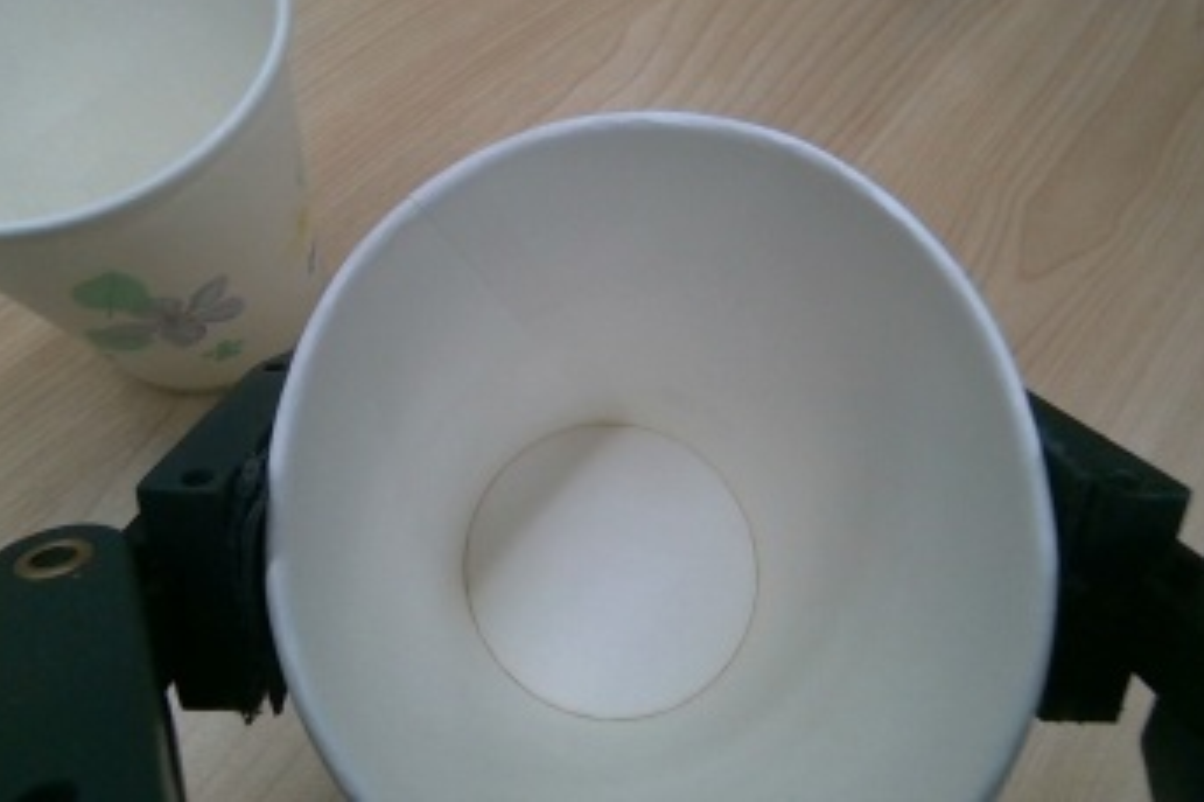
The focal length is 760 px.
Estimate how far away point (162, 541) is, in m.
0.070
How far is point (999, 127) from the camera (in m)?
0.219
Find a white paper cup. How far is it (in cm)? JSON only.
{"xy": [663, 558], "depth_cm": 12.6}
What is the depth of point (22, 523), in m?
0.158
